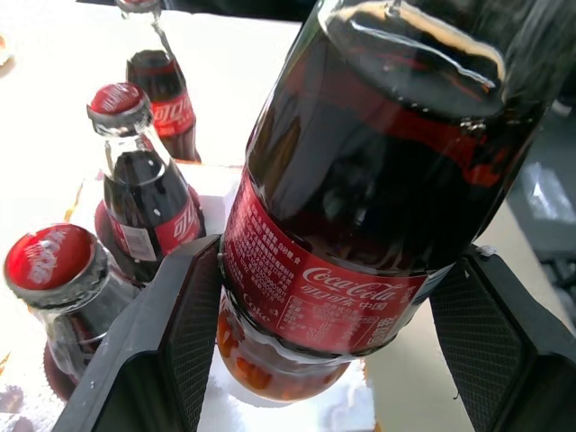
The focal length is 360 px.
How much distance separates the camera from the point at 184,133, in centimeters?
Roughly 30.3 cm.
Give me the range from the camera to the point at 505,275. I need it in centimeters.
Estimated at 7.2 cm.
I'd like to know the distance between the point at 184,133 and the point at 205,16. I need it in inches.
I'd say 14.6 in.
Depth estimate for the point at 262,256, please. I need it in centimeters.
Estimated at 6.9 cm.
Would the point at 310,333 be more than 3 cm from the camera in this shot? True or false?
true
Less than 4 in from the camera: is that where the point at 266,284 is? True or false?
true
